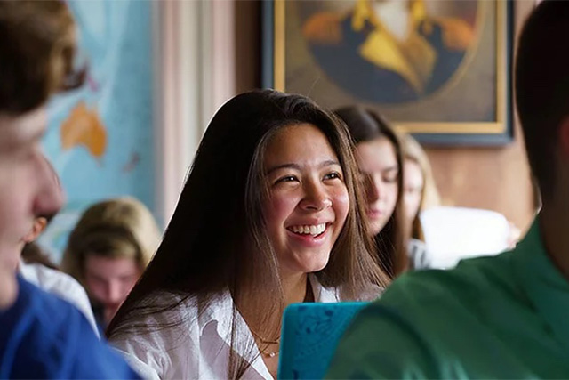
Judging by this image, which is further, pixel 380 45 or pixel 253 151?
pixel 380 45

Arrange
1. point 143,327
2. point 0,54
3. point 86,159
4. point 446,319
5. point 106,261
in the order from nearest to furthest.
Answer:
point 0,54, point 446,319, point 143,327, point 106,261, point 86,159

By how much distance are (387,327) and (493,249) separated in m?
7.20

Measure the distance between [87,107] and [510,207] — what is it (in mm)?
2441

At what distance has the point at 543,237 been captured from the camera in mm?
2279

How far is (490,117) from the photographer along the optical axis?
32.8 feet

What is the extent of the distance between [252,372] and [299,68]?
6134 mm

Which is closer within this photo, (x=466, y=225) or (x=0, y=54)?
(x=0, y=54)

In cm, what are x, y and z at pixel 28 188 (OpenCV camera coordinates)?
(-24, 0, 182)

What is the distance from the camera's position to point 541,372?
85.7 inches

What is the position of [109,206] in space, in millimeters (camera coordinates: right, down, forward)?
(-634, 58, 7065)

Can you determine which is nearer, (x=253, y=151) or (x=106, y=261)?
(x=253, y=151)

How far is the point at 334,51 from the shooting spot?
10.0 meters

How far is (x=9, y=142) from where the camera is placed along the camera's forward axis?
69.7 inches

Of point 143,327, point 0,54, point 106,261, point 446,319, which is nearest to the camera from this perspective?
point 0,54

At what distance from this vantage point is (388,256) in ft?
16.1

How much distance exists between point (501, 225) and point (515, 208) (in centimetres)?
69

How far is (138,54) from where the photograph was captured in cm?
935

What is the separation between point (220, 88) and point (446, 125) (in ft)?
4.05

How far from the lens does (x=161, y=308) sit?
3860 millimetres

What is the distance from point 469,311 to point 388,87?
310 inches

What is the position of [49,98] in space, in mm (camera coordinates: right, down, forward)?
(-215, -84, 1783)

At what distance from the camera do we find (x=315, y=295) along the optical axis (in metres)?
4.27
